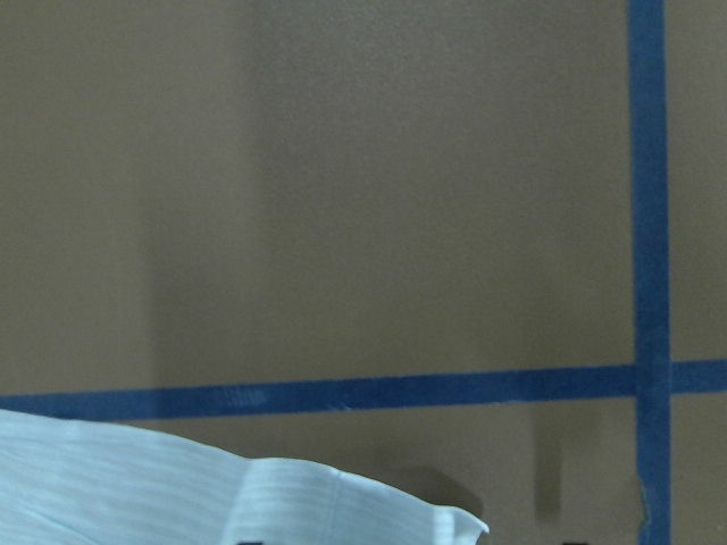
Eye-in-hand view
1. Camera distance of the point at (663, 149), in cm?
~15.1 cm
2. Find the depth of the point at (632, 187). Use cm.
~15.2 cm
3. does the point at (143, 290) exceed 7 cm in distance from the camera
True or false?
True
